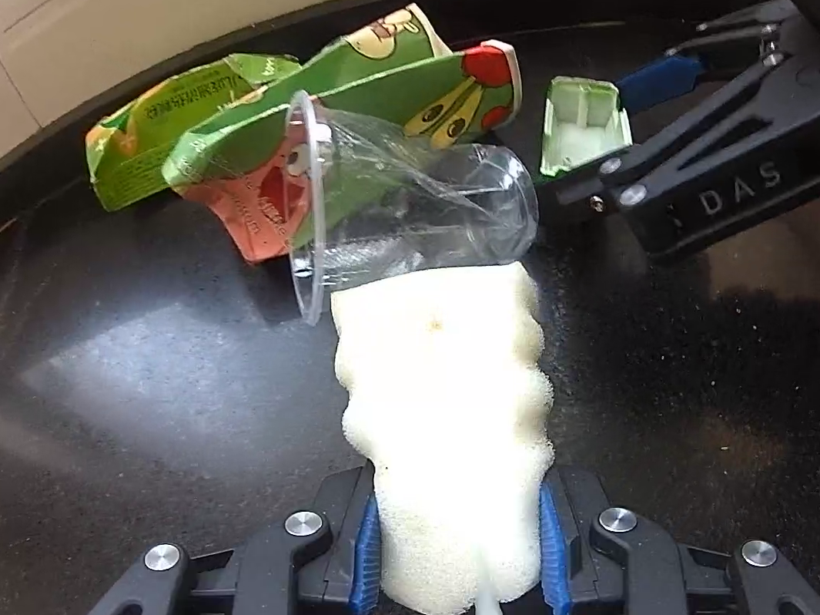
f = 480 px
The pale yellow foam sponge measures 3.9 centimeters across.
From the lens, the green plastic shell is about 18.3 centimeters away.
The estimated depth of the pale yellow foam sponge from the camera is 9.9 centimeters.
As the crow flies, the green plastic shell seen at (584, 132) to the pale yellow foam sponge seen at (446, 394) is 13.8 centimeters.
